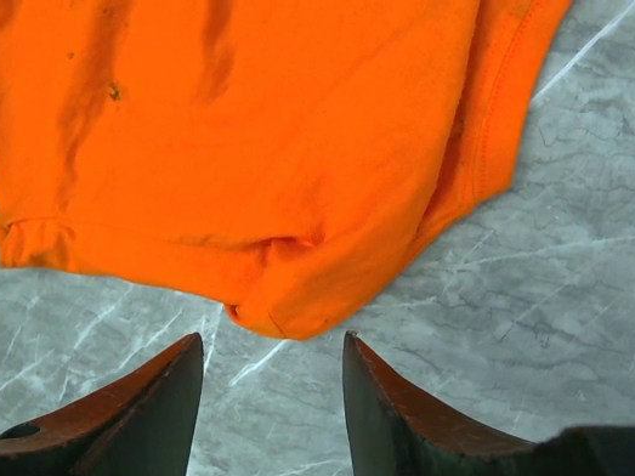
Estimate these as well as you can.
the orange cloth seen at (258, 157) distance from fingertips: 0.114 m
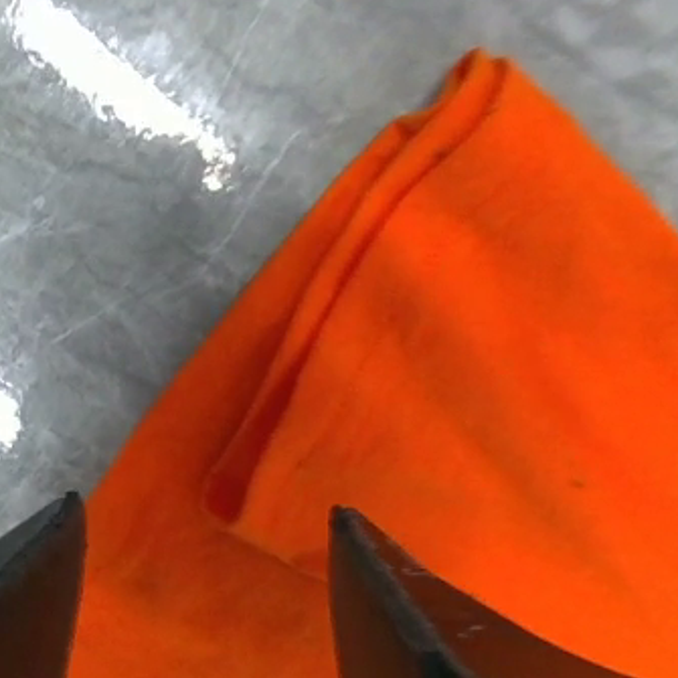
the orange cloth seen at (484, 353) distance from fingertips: 0.083 m
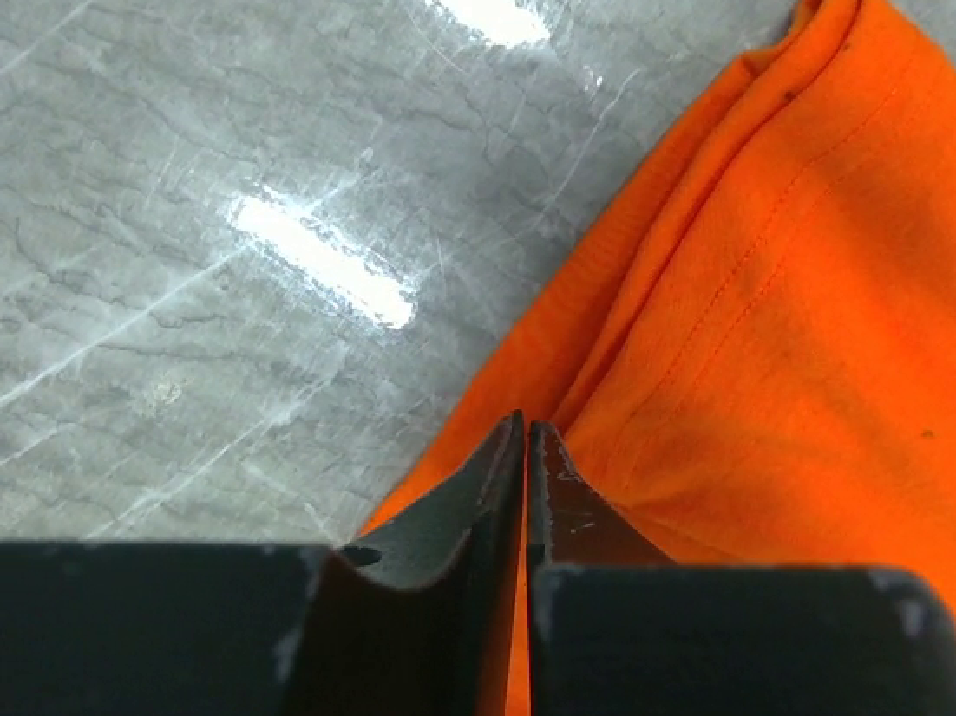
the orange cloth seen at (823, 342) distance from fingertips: 0.072 m
